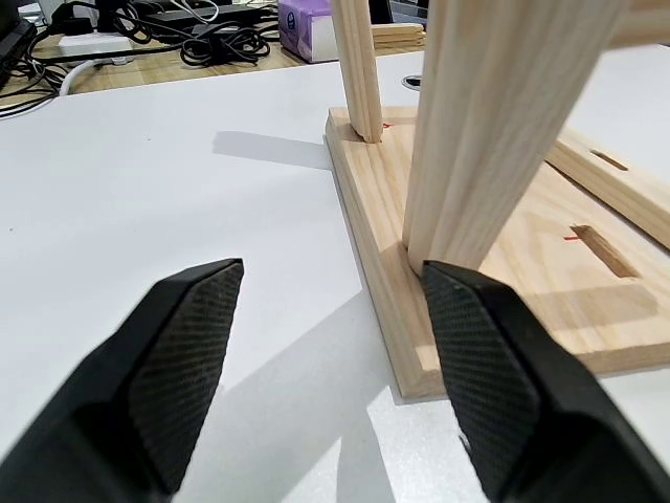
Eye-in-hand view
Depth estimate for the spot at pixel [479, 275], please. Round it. Close to 8 centimetres.
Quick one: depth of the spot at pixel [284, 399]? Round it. It's roughly 13 centimetres from the lens.
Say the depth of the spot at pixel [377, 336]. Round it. Looks like 15 centimetres.
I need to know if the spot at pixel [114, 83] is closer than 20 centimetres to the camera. Nope
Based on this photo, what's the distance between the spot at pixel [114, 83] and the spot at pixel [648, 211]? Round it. About 56 centimetres apart.
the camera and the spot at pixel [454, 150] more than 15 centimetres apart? Nope
